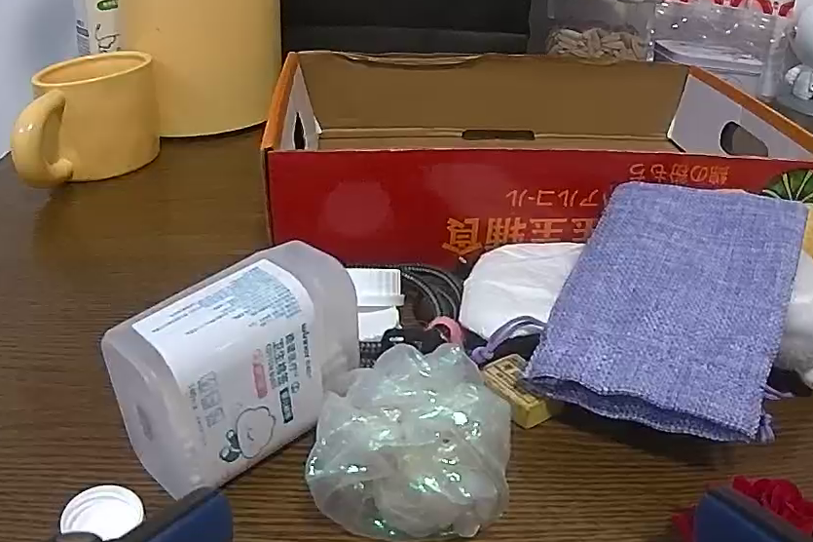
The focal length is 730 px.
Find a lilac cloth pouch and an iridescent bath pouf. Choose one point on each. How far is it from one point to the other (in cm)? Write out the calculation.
Lilac cloth pouch: pixel (670, 308), depth ~ 27.6 cm
Iridescent bath pouf: pixel (407, 445), depth ~ 20.4 cm
Gap in the image plane ~ 10.4 cm
Depth gap = 27.6 - 20.4 = 7.2 cm
Straight-line distance = sqrt(gap in the image plane**2 + depth gap**2) = sqrt(10.4**2 + 7.2**2) = 12.6 cm
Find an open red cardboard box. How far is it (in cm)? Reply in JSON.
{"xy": [548, 196], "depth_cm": 35.3}
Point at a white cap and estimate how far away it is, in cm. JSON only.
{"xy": [100, 510], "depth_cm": 21.3}
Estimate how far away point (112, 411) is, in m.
0.269
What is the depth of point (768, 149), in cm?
45.0
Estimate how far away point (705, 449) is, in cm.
26.9
